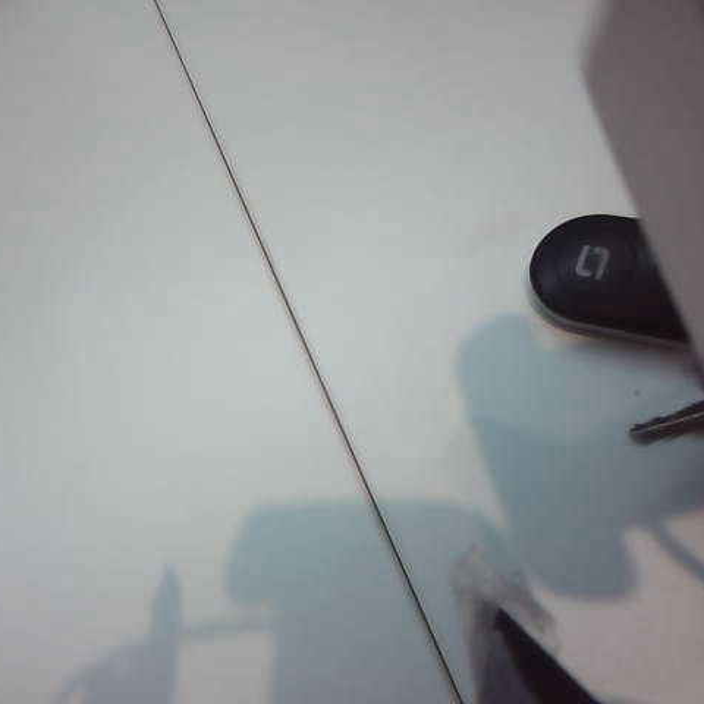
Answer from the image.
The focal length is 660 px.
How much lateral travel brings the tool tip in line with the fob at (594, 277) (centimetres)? Right: 9.9 cm.
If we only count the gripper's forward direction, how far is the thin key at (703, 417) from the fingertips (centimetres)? 8.5 cm.
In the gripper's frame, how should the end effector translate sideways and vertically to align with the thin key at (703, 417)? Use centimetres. Right: 12.4 cm, then down: 2.3 cm.
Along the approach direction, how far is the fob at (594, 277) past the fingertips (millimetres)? 112 mm.
